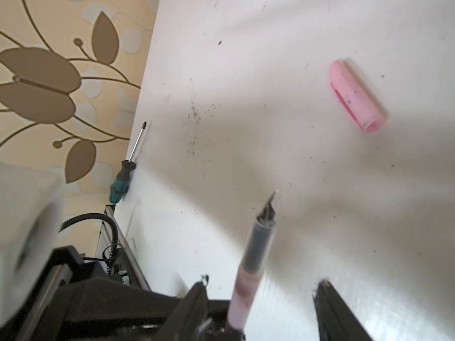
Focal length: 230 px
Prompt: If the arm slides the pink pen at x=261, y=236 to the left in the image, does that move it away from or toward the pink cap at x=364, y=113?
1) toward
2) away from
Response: 2

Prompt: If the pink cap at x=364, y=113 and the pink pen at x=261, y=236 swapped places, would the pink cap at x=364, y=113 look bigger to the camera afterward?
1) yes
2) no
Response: 1

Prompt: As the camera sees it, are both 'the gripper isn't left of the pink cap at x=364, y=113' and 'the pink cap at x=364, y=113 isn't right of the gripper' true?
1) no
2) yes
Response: 1

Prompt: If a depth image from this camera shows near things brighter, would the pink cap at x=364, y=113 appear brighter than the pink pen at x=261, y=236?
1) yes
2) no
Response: 2

